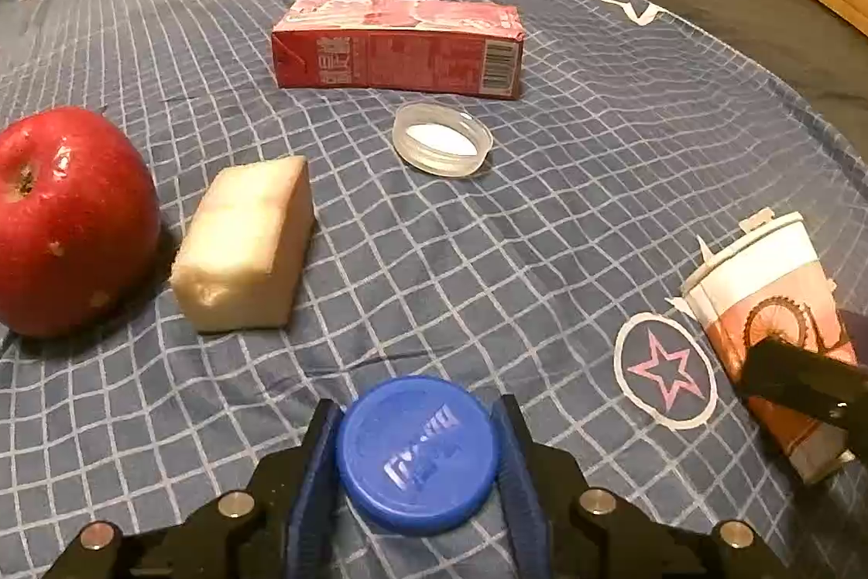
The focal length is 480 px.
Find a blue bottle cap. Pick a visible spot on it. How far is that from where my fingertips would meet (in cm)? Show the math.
Where the fingertips would meet: pixel (417, 429), depth ~ 13.1 cm
Blue bottle cap: pixel (416, 453), depth ~ 10.0 cm
Forward = object depth - fingertip depth = 10.0 - 13.1 = -3.1 cm
Right of the fingertips ~ 0.0 cm
Down from the fingertips ~ -0.3 cm
Distance = sqrt(forward**2 + right**2 + down**2) = sqrt((-3.1)**2 + 0.0**2 + (-0.3)**2) = 3.1 cm
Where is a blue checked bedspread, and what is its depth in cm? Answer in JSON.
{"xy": [569, 222], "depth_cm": 17.0}
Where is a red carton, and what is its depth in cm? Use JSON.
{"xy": [399, 46], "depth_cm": 20.2}
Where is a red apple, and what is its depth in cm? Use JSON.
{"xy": [57, 220], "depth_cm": 10.7}
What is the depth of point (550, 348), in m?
0.13
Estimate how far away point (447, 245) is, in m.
0.15
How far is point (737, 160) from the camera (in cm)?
21.4
